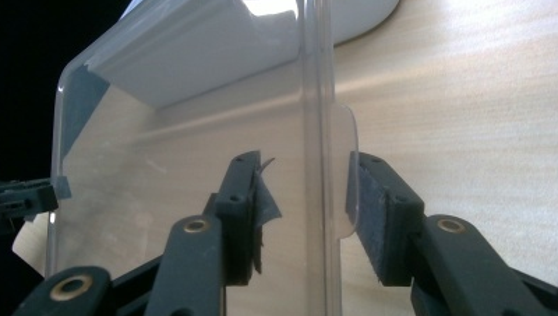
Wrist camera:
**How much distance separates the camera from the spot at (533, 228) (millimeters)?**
106

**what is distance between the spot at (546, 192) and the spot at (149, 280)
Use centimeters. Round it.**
13

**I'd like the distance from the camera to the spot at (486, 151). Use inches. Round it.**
5

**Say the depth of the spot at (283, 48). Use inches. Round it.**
8

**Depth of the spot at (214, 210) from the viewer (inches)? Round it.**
3

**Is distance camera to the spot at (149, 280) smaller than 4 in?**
yes

